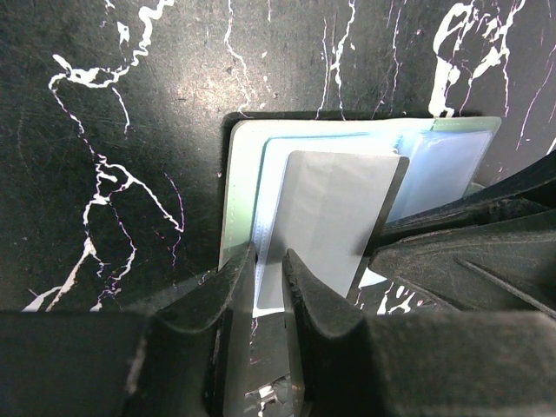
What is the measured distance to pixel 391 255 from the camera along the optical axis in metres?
0.15

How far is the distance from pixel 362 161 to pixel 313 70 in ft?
0.14

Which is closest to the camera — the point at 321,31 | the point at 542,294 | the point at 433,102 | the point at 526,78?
the point at 321,31

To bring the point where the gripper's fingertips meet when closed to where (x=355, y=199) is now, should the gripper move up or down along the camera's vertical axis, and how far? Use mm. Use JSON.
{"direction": "up", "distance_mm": 24}

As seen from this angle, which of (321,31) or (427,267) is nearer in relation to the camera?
(321,31)

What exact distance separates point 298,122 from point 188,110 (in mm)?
41

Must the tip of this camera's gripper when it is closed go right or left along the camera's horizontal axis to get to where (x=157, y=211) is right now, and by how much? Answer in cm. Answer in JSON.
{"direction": "left", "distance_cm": 3.9}

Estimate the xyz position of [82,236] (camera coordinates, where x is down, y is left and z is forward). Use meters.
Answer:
(0.009, 0.064, 0.114)

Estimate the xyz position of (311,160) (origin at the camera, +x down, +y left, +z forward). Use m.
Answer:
(-0.020, -0.016, 0.134)

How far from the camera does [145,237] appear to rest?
0.13 metres

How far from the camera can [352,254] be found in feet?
0.56

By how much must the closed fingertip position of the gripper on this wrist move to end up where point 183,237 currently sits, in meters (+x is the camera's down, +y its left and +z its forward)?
(-0.008, 0.033, -0.016)

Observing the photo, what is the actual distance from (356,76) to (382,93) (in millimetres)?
18

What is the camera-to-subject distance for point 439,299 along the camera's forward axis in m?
0.15

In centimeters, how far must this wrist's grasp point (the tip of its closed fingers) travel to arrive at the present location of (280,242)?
0.8

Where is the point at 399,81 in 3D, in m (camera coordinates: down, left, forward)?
(-0.055, -0.054, 0.145)

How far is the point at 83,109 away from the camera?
0.312ft

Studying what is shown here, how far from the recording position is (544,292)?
0.455ft

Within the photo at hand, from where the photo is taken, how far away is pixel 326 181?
142mm

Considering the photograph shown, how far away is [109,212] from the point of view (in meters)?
0.11

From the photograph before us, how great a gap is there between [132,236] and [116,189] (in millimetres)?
20

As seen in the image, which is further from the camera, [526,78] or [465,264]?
[526,78]

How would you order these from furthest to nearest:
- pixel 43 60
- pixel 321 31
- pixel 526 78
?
pixel 526 78
pixel 321 31
pixel 43 60

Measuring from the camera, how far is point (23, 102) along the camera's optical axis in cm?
8.8

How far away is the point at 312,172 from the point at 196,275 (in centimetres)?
6.6

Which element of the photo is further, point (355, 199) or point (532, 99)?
point (532, 99)

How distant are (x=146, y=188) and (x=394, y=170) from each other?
0.354 ft
